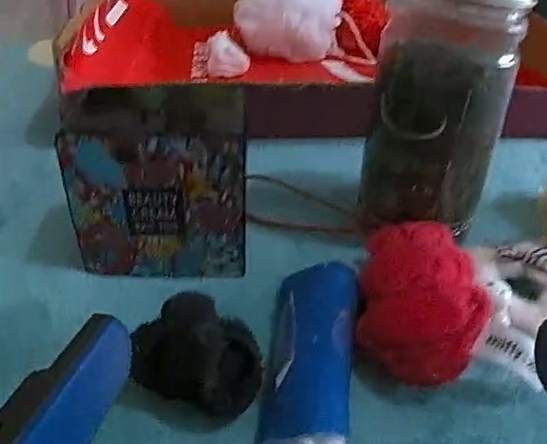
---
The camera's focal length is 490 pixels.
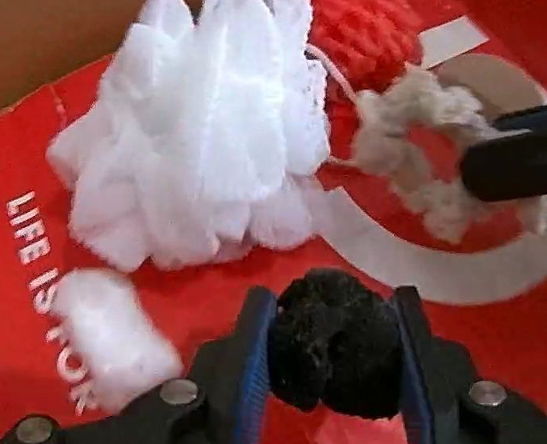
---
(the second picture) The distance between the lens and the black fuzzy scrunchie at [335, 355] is 10.4 centimeters.
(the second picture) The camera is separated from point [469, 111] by 14.8 centimeters.
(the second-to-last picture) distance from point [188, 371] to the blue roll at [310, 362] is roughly 3.8 centimeters
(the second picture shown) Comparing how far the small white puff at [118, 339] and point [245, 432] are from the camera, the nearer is point [245, 432].
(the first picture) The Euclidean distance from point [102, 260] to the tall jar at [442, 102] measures 14.7 centimeters.
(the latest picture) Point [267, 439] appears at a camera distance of 15.0 centimeters.
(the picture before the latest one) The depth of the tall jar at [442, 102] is 17.1 centimeters.
